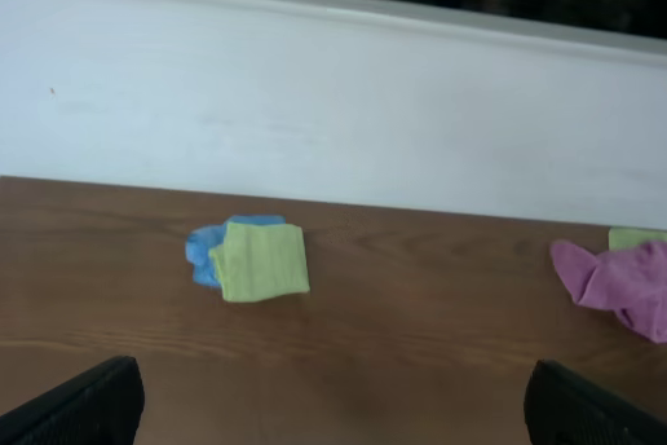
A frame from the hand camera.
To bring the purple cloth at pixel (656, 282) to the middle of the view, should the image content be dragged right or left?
left
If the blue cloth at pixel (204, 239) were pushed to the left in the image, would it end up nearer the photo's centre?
no
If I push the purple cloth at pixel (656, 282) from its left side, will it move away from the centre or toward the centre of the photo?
away from the centre
